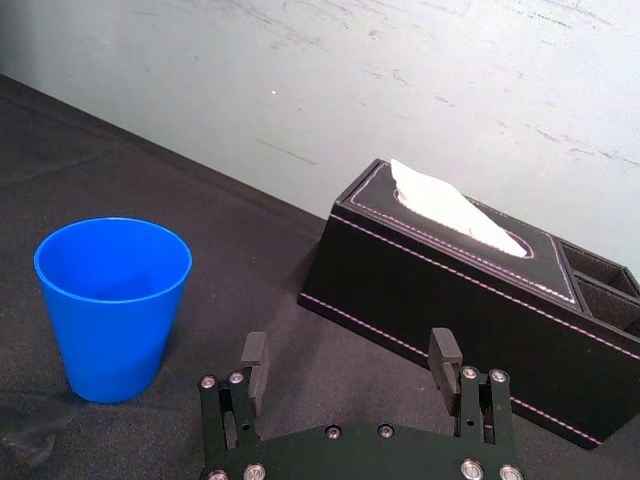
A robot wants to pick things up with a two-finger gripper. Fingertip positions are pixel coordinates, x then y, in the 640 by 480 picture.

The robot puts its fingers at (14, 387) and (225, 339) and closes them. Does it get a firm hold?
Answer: No

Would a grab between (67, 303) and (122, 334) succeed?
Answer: No

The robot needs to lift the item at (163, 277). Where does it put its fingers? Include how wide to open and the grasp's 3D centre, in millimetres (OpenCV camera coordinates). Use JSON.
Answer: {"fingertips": [[9, 306], [205, 300]], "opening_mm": 85, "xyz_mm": [-102, 28, 193]}

